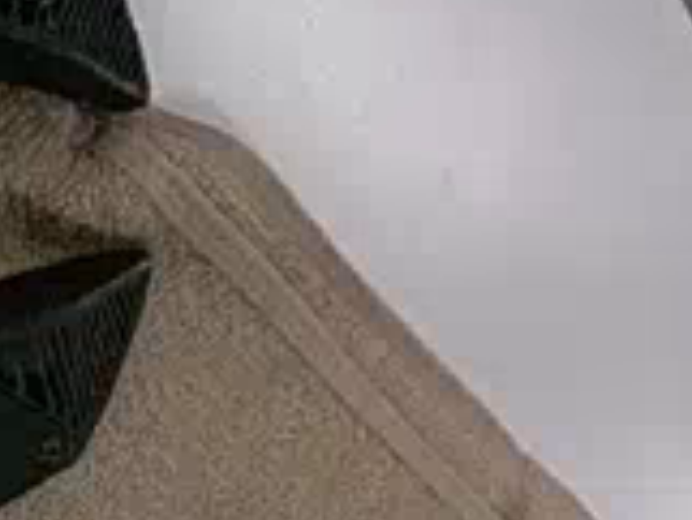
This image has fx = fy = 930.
i need the depth for point column 268, row 496
[m] Answer in JSON.
Answer:
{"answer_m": 0.235}
Find the towel. Give the pixel, then the depth in m. Answer in JSON.
Answer:
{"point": [255, 461], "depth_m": 0.232}
Quick one: depth of point column 182, row 109, in m? Answer in JSON.
Answer:
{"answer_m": 0.225}
